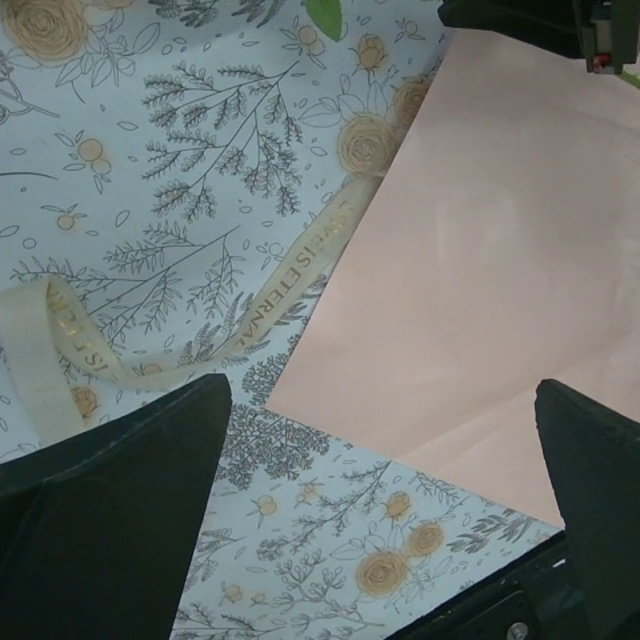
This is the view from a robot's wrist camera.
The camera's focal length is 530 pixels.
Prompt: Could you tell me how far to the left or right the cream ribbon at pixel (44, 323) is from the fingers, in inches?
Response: It's 7.2 inches left.

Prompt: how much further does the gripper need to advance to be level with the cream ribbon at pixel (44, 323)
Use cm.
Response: About 9.5 centimeters, forward only.

